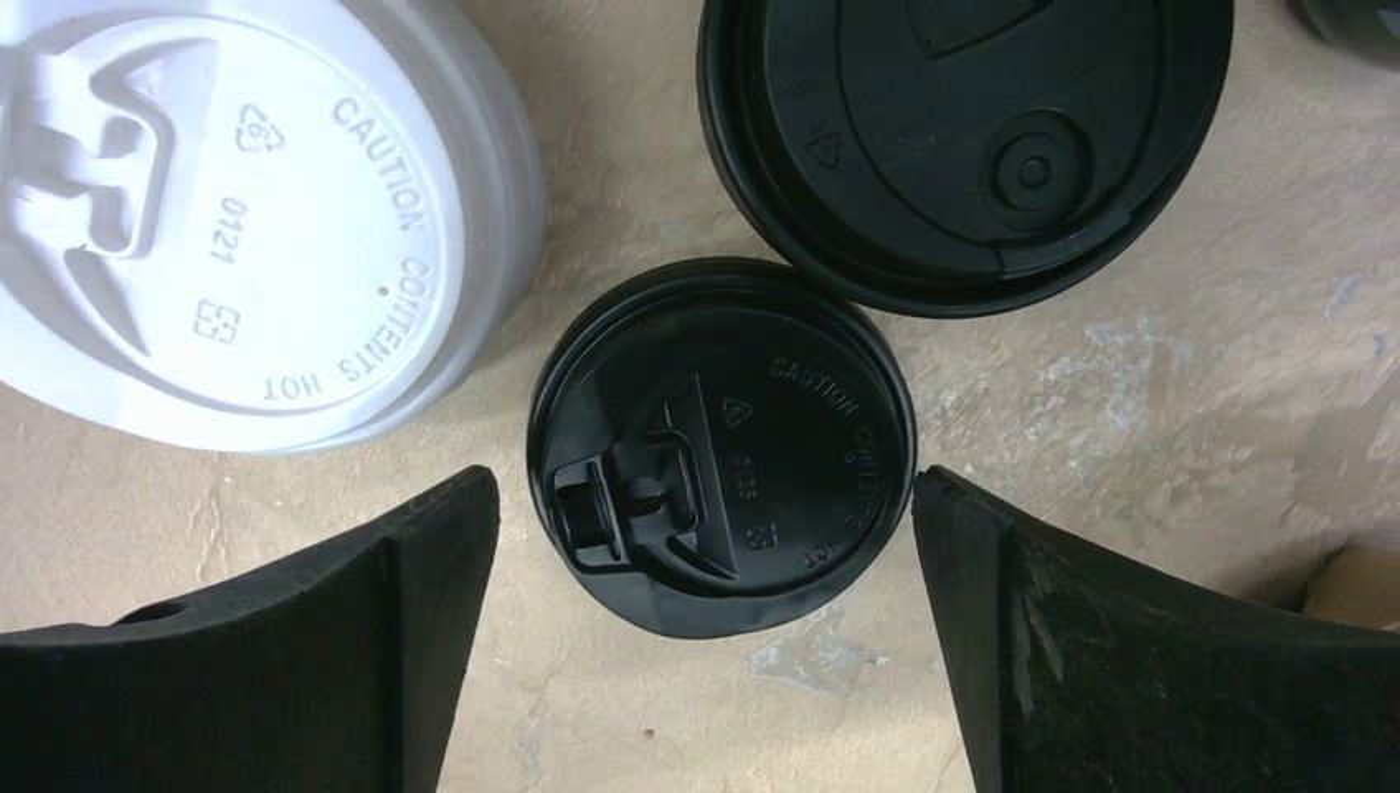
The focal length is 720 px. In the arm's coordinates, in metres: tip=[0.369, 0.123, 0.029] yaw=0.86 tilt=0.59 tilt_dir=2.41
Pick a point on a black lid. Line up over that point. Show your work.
Black lid: pixel (722, 413)
Spot straight below the gripper: (705, 473)
Gap right in the image ≈ 0.003 m
Gap up in the image ≈ 0.013 m
Image right, in the arm's axes = (cos(yaw), sin(yaw)) = (cos(0.86), sin(0.86)) = (0.652, 0.758)
Image up, in the arm's axes = (-sin(yaw), cos(yaw)) = (-0.758, 0.652)
Move = gap right × image right + gap up × image up = 0.003 × (0.652, 0.758) + 0.013 × (-0.758, 0.652) = (-0.008, 0.011) m
Target = tip + move = (0.369, 0.123) + (-0.008, 0.011) = (0.361, 0.134) m
Distance to move = √((-0.008)² + 0.011²) = 0.014 m
Lined up before moving (within 0.02 m)? 0.014 < 0.02, so yes
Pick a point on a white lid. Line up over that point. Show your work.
White lid: pixel (255, 298)
Spot straight below the gripper: (705, 473)
Gap right in the image ≈ -0.070 m
Gap up in the image ≈ 0.043 m
Image right, in the arm's axes = (cos(yaw), sin(yaw)) = (cos(0.86), sin(0.86)) = (0.652, 0.758)
Image up, in the arm's axes = (-sin(yaw), cos(yaw)) = (-0.758, 0.652)
Move = gap right × image right + gap up × image up = -0.070 × (0.652, 0.758) + 0.043 × (-0.758, 0.652) = (-0.078, -0.025) m
Target = tip + move = (0.369, 0.123) + (-0.078, -0.025) = (0.291, 0.098) m
Distance to move = √((-0.078)² + (-0.025)²) = 0.082 m
Lined up before moving (within 0.02 m)? 0.082 ≥ 0.02, so no
